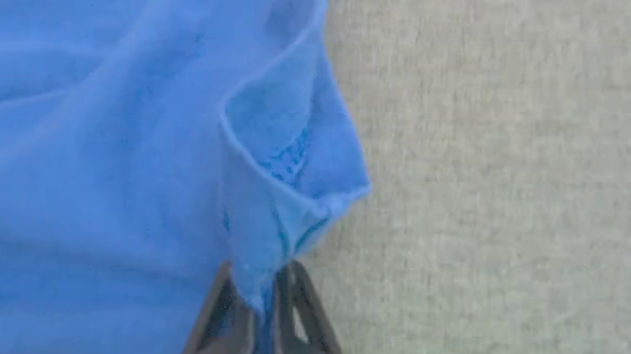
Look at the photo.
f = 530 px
depth of the spot at pixel 514,124
A: 1.8 cm
B: 3.5 cm
C: 13.8 cm
D: 7.0 cm
C
Range to the spot at pixel 489,83?
A: 106.0 cm
B: 14.3 cm
C: 54.4 cm
D: 27.9 cm
B
Can you tell how far the spot at pixel 482,312 is from the camera?
A: 18.3 cm
B: 12.1 cm
B
The spot at pixel 146,348 or the spot at pixel 444,71, farther from camera?
A: the spot at pixel 444,71
B: the spot at pixel 146,348
A
Looking at this photo, what's the depth of the spot at pixel 88,259?
A: 12.8 cm
B: 24.1 cm
C: 85.5 cm
D: 45.4 cm
A
Using depth, how far is the spot at pixel 489,83 from the spot at pixel 146,348?
A: 10.7 cm
B: 3.4 cm
C: 6.0 cm
D: 1.9 cm
A
How much distance separates the camera from the spot at pixel 503,138?
A: 13.7 cm
B: 21.5 cm
A
